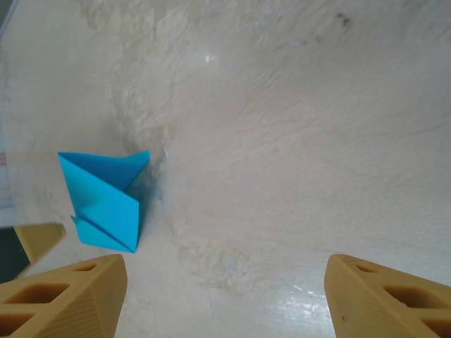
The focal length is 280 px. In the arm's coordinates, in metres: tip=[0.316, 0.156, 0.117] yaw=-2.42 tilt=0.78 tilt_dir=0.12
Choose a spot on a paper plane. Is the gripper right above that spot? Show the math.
Paper plane: at (106, 201)
Where the gripper would land: (331, 213)
Offset right in the image: about -0.215 m
Offset up in the image: about -0.012 m (as if seen from straight overhead; perspective puts the point's pixel above the landing spot)
Image right, in the arm's axes = (cos(yaw), sin(yaw)) = (cos(-2.42), sin(-2.42)) = (-0.751, -0.661)
Image up, in the arm's axes = (-sin(yaw), cos(yaw)) = (0.661, -0.751)
Move = offset right * image right + offset up * image up = -0.215 * (-0.751, -0.661) + (-0.012) * (0.661, -0.751) = (0.154, 0.151) m
Target = tip + move = (0.316, 0.156) + (0.154, 0.151) = (0.470, 0.307) m
Distance to move = sqrt(0.154^2 + 0.151^2) = 0.216 m
Lined up (within 0.02 m)? 0.216 >= 0.02, so no
